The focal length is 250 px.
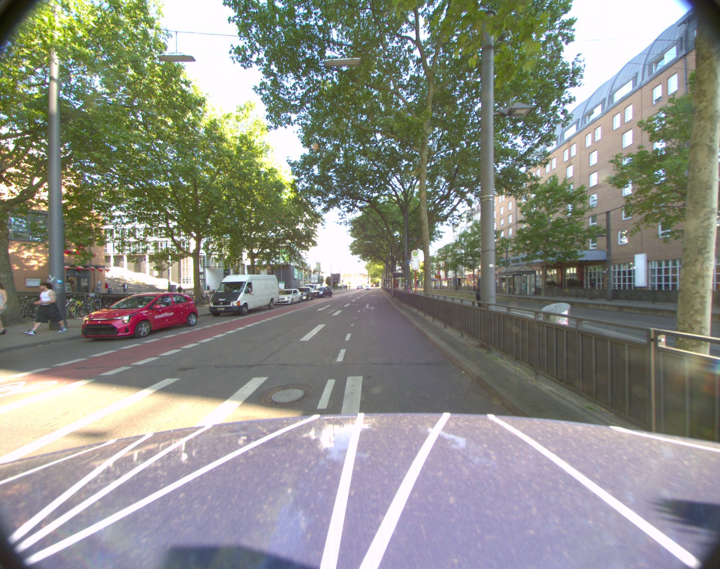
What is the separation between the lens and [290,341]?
780 cm

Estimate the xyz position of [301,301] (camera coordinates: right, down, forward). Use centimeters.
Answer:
(-625, 143, 2643)

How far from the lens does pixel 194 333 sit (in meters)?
9.84

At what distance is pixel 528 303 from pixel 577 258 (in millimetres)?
7854

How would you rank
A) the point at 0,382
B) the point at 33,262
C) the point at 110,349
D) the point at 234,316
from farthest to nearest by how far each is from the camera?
1. the point at 33,262
2. the point at 234,316
3. the point at 110,349
4. the point at 0,382

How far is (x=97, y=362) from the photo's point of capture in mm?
6108

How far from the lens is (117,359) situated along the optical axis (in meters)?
6.30

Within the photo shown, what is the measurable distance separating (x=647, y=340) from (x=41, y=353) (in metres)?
17.3

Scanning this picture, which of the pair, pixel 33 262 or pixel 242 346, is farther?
pixel 33 262

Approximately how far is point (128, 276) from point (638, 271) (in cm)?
8516

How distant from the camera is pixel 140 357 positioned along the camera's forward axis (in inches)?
256

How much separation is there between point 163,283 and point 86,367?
63704 mm

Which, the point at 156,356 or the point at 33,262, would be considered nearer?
the point at 156,356

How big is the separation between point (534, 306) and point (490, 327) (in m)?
17.1

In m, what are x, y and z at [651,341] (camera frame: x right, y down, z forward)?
(8.30, 1.54, 7.24)

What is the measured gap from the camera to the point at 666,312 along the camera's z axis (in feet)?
37.9

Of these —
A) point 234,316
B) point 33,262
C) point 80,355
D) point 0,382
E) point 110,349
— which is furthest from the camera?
point 33,262

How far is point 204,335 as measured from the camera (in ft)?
30.5

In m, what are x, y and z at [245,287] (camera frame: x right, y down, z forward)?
(-6.92, 0.01, 15.16)

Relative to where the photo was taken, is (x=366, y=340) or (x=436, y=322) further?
(x=436, y=322)

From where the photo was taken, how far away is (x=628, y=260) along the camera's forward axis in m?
28.8

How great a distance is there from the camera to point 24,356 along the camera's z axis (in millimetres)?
6914

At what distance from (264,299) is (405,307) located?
376 inches
